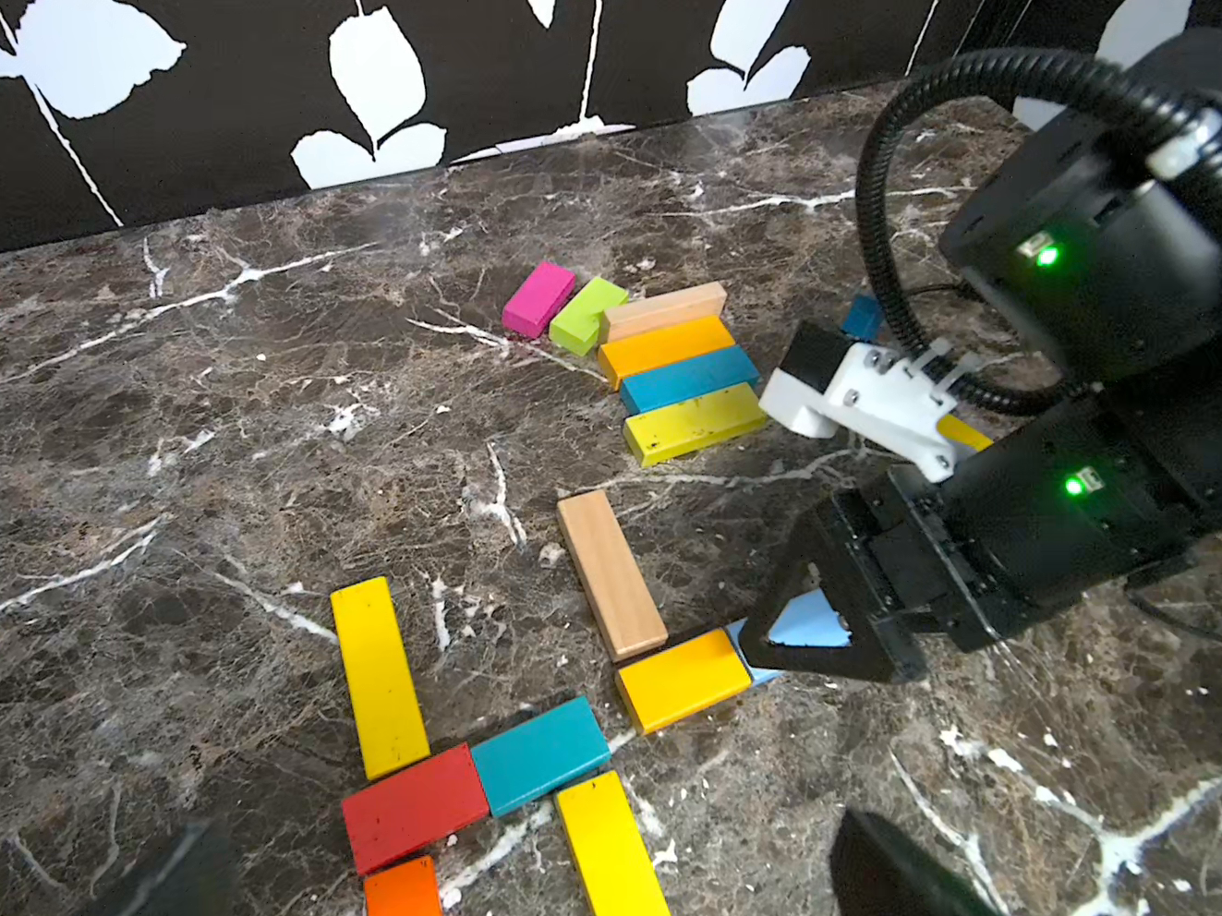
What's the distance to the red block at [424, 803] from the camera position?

Somewhere near 10.7 in.

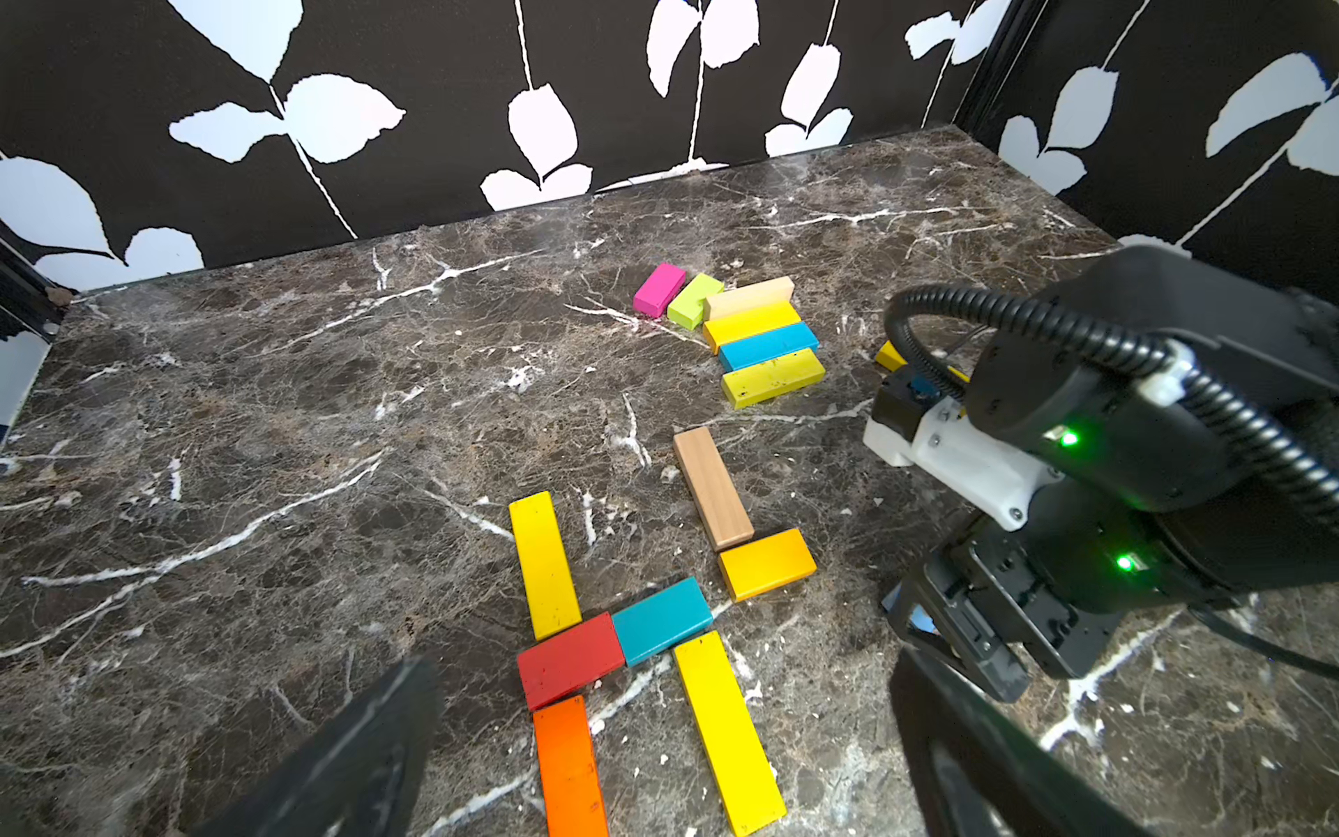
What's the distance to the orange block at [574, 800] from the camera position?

Somewhere near 9.7 in.

